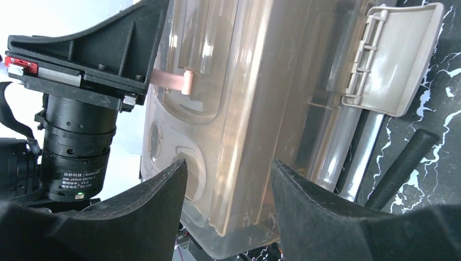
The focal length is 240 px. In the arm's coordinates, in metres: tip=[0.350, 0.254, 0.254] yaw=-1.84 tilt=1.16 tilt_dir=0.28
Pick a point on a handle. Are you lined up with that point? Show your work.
Handle: pixel (424, 138)
Going straight down, the gripper lands at: (366, 149)
Gap right in the picture ≈ 0.063 m
Gap up in the picture ≈ 0.013 m
Picture right, in the arm's axes = (cos(yaw), sin(yaw)) = (cos(-1.84), sin(-1.84)) = (-0.266, -0.964)
Picture up, in the arm's axes = (-sin(yaw), cos(yaw)) = (0.964, -0.266)
Move = gap right · picture right + gap up · picture up = 0.063 · (-0.266, -0.964) + 0.013 · (0.964, -0.266) = (-0.004, -0.064) m
Goal = tip + move = (0.350, 0.254) + (-0.004, -0.064) = (0.346, 0.190) m
Length of the move = √((-0.004)² + (-0.064)²) = 0.064 m
Lined up (within 0.02 m)? 0.064 ≥ 0.02, so no
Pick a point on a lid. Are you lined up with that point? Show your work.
Lid: pixel (397, 43)
Going straight down, the gripper lands at: (366, 149)
Gap right in the picture ≈ 0.060 m
Gap up in the picture ≈ 0.094 m
Picture right, in the arm's axes = (cos(yaw), sin(yaw)) = (cos(-1.84), sin(-1.84)) = (-0.266, -0.964)
Picture up, in the arm's axes = (-sin(yaw), cos(yaw)) = (0.964, -0.266)
Move = gap right · picture right + gap up · picture up = 0.060 · (-0.266, -0.964) + 0.094 · (0.964, -0.266) = (0.075, -0.083) m
Goal = tip + move = (0.350, 0.254) + (0.075, -0.083) = (0.425, 0.171) m
Length of the move = √(0.075² + (-0.083)²) = 0.112 m
Lined up (within 0.02 m)? 0.112 ≥ 0.02, so no
